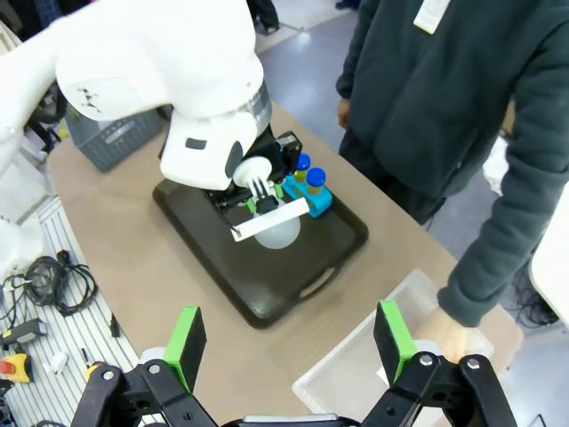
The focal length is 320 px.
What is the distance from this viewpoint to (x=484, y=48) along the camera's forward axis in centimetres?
37.1

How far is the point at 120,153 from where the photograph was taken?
726 millimetres

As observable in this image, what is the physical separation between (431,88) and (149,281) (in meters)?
0.647

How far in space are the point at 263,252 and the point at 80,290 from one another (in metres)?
0.546

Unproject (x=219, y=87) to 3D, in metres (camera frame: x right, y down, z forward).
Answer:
(-0.052, -0.104, 0.235)

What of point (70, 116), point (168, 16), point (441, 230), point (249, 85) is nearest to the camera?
point (168, 16)

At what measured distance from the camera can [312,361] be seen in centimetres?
53.0

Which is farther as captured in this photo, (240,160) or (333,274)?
(333,274)

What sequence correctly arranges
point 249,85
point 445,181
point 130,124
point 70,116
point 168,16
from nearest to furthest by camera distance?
point 168,16
point 249,85
point 445,181
point 130,124
point 70,116

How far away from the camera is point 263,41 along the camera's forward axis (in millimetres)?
2332

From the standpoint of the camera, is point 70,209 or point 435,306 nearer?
point 435,306

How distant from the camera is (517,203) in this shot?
354 mm

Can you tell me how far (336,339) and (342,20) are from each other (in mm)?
2745

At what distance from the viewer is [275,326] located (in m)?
0.562

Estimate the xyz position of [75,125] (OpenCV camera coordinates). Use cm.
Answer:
(-58.9, -26.5, 74.7)

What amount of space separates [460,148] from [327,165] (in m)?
0.288

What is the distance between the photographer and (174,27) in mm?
185

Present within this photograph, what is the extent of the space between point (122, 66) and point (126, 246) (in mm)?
528

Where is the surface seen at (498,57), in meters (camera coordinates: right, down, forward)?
(0.318, -0.243, 0.362)

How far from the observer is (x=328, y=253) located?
61.1cm

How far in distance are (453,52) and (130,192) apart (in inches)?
28.64

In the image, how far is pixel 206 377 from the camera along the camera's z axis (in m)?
0.527

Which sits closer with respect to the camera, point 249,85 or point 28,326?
point 249,85
